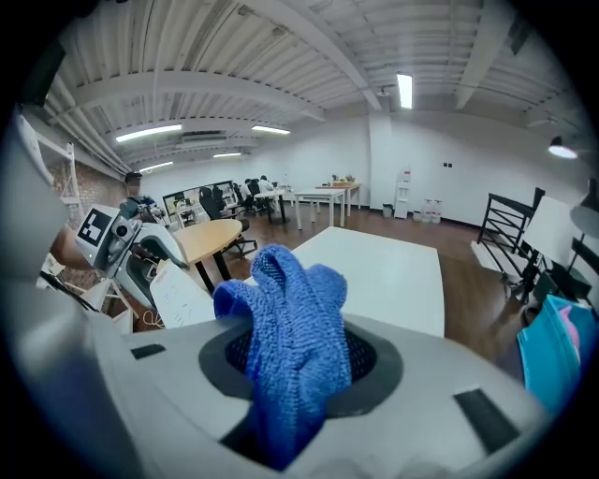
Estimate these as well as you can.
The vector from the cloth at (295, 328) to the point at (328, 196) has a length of 2.43m.
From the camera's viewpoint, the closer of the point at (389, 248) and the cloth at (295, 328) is the cloth at (295, 328).
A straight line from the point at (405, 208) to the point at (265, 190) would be 3.87m long.
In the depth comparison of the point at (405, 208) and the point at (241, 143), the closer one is the point at (405, 208).
